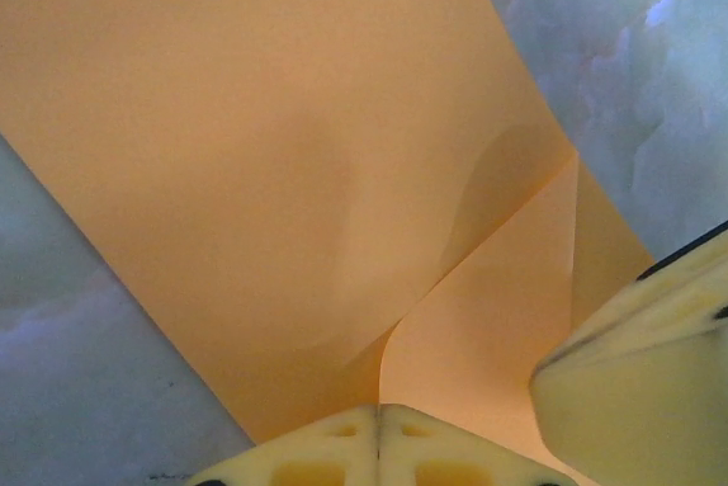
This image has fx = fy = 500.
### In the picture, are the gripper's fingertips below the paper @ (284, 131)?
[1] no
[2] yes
[2]

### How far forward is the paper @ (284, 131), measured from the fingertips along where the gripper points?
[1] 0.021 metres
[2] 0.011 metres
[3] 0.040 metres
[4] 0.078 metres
[1]

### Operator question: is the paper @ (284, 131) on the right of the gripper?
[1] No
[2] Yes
[1]

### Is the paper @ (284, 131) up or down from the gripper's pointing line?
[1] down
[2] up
[2]

